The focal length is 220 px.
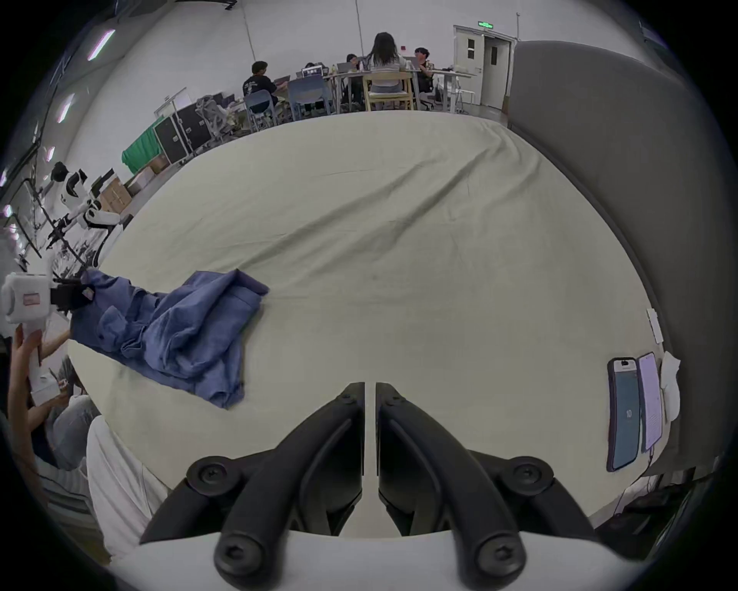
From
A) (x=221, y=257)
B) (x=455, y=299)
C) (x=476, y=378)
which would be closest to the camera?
(x=476, y=378)

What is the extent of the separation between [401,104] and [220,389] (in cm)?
356.6

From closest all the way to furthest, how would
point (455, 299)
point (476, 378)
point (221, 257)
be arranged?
point (476, 378) → point (455, 299) → point (221, 257)

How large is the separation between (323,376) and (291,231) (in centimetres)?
24.5

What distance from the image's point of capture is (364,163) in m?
0.466

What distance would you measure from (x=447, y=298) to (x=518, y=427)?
0.171 metres

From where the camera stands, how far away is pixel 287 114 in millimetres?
2774

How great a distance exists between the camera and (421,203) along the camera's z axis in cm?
35.5

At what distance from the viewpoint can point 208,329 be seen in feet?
0.783

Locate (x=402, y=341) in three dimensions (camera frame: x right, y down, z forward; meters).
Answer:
(0.036, 0.049, 0.230)

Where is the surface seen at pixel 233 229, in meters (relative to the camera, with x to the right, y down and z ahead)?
(-0.275, -0.137, 0.380)

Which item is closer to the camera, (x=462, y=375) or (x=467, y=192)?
(x=462, y=375)

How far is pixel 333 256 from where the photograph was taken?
303 mm

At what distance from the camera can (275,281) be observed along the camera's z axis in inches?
11.39

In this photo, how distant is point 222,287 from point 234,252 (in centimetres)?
11.2

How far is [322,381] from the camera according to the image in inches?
8.46

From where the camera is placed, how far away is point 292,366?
22.5cm

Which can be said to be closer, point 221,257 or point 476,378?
point 476,378

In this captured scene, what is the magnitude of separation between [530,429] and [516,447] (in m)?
0.025

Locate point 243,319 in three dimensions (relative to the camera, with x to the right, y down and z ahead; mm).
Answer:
(-161, 30, 251)

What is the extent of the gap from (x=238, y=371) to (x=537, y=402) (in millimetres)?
343

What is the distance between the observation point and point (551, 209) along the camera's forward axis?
1.113 ft

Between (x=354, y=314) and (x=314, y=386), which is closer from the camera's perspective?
(x=314, y=386)
